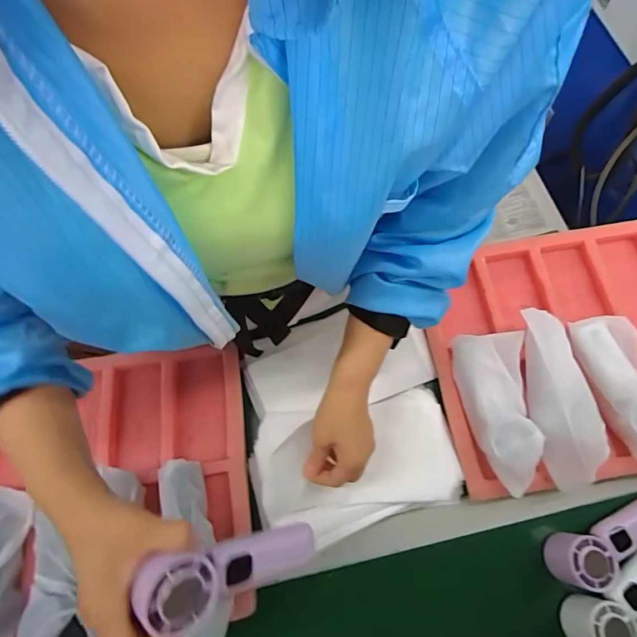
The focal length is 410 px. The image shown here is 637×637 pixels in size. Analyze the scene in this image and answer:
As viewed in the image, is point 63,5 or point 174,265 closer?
point 63,5

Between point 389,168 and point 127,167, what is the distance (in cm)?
12.7

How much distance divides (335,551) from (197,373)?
29.6 cm

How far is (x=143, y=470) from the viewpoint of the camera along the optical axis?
1.707ft

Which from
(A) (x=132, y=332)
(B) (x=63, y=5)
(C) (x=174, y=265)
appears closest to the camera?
(B) (x=63, y=5)

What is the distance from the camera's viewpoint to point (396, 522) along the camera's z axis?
51.1 centimetres

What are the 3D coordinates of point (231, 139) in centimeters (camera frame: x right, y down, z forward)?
(-4.6, -9.5, 22.3)

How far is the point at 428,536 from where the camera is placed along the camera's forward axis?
49.6 centimetres

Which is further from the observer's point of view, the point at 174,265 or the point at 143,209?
the point at 174,265

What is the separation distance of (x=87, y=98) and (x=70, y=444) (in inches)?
10.87

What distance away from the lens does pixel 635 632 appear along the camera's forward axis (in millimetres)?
390

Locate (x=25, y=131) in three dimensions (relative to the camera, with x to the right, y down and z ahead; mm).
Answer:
(-104, -66, 151)

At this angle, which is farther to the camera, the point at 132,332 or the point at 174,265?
the point at 132,332

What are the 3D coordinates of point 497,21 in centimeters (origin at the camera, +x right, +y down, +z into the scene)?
(7.4, -12.3, 16.7)

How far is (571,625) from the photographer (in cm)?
42.9

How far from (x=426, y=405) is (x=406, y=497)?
0.371ft

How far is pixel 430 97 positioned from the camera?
18.8cm

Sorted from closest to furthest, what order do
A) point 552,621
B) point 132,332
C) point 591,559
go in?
1. point 132,332
2. point 591,559
3. point 552,621

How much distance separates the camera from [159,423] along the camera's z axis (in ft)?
1.812

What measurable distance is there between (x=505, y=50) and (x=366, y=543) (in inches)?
20.58

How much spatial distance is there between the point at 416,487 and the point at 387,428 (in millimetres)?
76

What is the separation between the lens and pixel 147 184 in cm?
20.0

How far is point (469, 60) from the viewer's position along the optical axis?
0.178 meters
